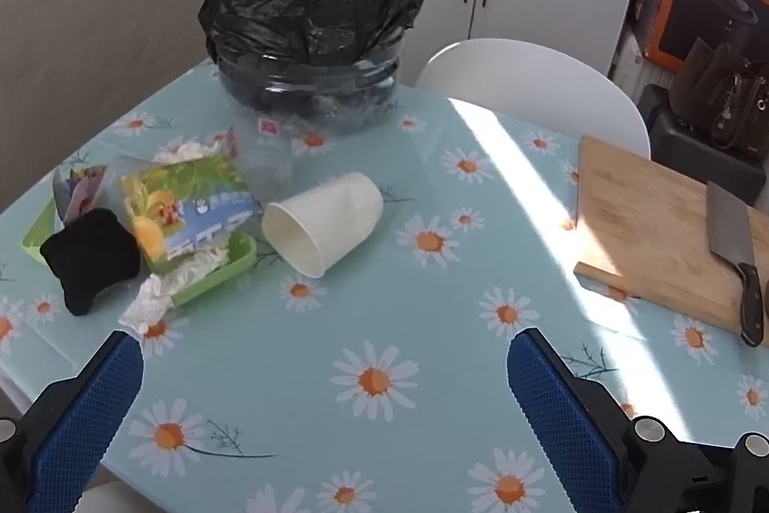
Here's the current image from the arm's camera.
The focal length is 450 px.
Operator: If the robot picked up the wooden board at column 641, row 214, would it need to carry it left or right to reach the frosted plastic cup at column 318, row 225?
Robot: Left.
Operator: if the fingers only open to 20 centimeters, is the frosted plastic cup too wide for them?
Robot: No.
